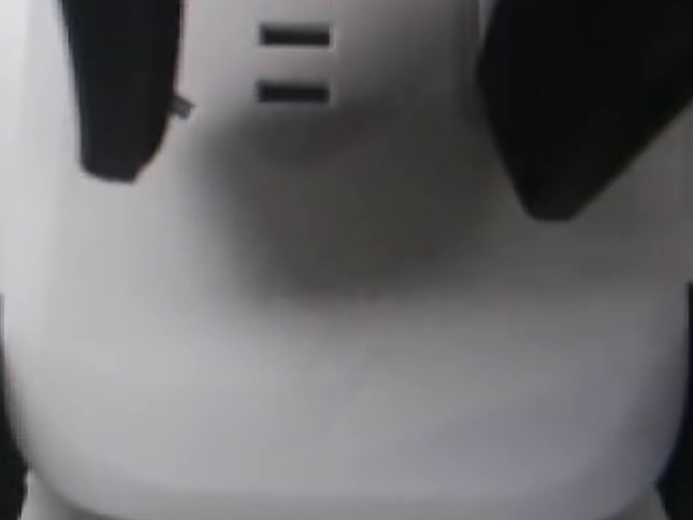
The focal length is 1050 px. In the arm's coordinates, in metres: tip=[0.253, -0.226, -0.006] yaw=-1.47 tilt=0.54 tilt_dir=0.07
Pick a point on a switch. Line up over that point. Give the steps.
Switch: pixel (486, 5)
Where the gripper would land: (346, 408)
Offset right in the image ≈ 0.014 m
Offset up in the image ≈ 0.043 m
Image right, in the arm's axes = (cos(yaw), sin(yaw)) = (cos(-1.47), sin(-1.47)) = (0.101, -0.995)
Image up, in the arm's axes = (-sin(yaw), cos(yaw)) = (0.995, 0.101)
Move = offset right × image right + offset up × image up = 0.014 × (0.101, -0.995) + 0.043 × (0.995, 0.101) = (0.044, -0.010) m
New position = tip + move = (0.253, -0.226) + (0.044, -0.010) = (0.297, -0.236) m
Distance to move = √(0.044² + (-0.010)²) = 0.045 m
Lined up already (within 0.02 m)? 0.045 ≥ 0.02, so no
